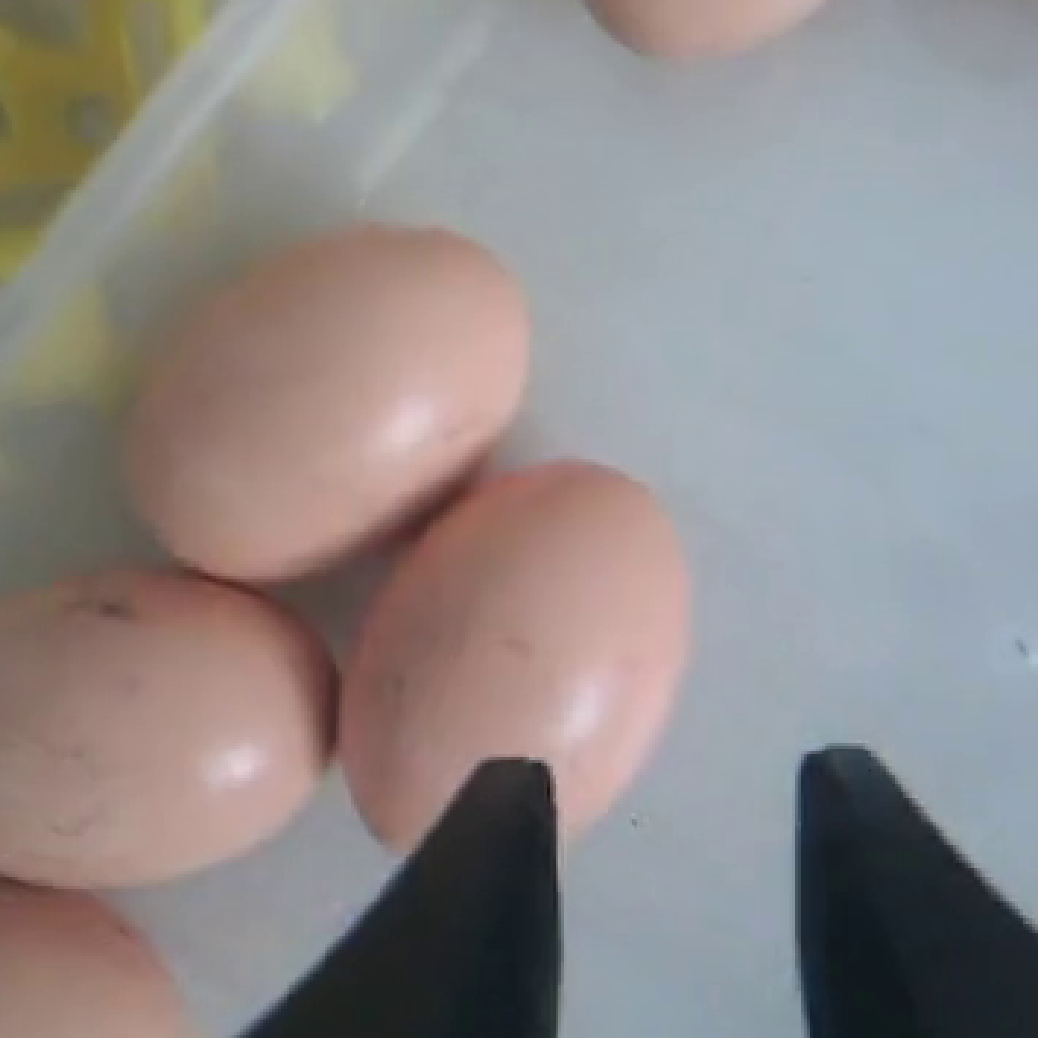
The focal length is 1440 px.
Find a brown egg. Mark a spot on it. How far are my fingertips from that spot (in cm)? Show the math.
Where the fingertips would meet: pixel (674, 863), depth: about 12.0 cm
Brown egg: pixel (516, 653), depth: about 17.4 cm
Ahead = object depth - fingertip depth = 17.4 - 12.0 = 5.4 cm
Right of the fingertips: about -1.8 cm
Down from the fingertips: about -1.0 cm
Distance = sqrt(ahead^2 + right^2 + down^2) = sqrt(5.4^2 + (-1.8)^2 + (-1.0)^2) = 5.8 cm
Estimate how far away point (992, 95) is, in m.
0.223
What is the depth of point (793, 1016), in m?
0.220
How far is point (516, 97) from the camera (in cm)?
22.4
